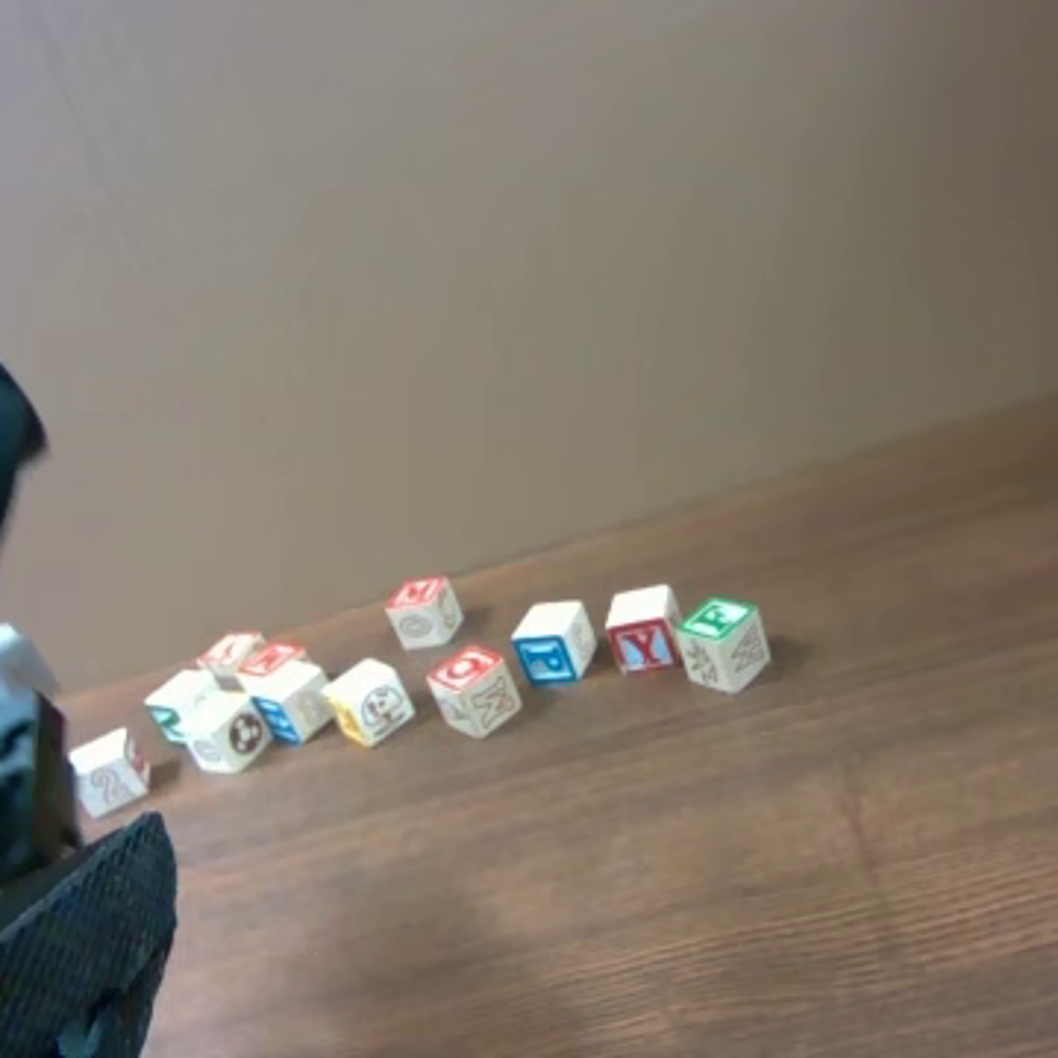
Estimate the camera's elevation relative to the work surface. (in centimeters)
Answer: 25.9 centimeters
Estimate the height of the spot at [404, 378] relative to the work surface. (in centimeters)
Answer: 13.5 centimeters
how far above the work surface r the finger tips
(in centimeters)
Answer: 19.0 centimeters
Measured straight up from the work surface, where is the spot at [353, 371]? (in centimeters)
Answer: 14.9 centimeters
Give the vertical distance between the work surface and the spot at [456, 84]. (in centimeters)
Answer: 28.1 centimeters
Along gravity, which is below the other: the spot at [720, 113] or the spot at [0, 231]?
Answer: the spot at [720, 113]
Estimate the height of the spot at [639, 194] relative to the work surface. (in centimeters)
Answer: 19.6 centimeters
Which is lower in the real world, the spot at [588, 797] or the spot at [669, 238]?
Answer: the spot at [588, 797]
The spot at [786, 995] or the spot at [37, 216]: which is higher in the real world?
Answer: the spot at [37, 216]
